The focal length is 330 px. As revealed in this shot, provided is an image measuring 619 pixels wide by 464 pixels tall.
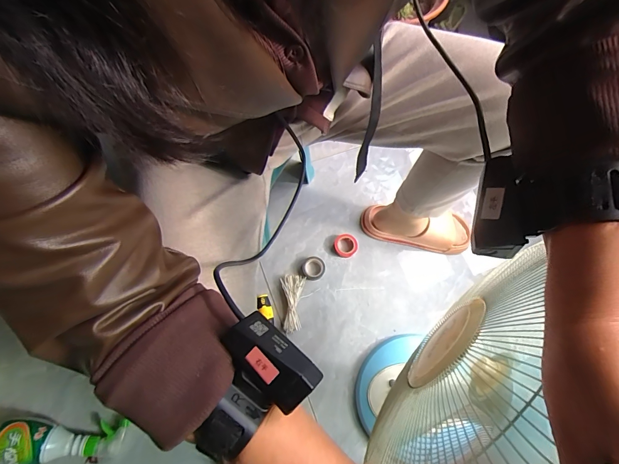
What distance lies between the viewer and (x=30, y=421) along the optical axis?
65.7 centimetres

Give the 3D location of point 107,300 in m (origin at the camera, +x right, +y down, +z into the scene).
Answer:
(-0.128, 0.044, 0.211)

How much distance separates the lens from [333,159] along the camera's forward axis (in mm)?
906

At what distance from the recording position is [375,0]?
213mm

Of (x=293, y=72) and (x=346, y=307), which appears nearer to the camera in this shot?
(x=293, y=72)

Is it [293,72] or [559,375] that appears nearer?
[559,375]

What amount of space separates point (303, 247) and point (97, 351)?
60.5cm

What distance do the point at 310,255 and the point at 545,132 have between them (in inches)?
24.33

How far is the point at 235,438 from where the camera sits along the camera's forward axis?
0.221 metres

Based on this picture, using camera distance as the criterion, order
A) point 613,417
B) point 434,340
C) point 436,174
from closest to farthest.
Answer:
point 613,417 < point 434,340 < point 436,174

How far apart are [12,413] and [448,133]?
960 mm

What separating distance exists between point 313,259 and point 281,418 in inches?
22.47

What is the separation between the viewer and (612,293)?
182mm

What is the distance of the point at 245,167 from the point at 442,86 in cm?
28.2

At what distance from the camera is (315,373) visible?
0.749 feet

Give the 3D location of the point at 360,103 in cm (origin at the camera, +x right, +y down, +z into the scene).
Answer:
(7.1, -17.9, 46.5)

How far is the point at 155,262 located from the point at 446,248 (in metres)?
0.731

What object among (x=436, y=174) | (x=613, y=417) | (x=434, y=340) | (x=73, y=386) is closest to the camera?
(x=613, y=417)

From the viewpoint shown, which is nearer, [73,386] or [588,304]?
[588,304]

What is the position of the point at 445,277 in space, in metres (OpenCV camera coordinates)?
(0.339, 0.112, 0.827)

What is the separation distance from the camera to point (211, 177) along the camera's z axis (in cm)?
39.0

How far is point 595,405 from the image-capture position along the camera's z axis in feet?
0.570

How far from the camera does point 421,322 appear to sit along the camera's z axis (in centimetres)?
76.1
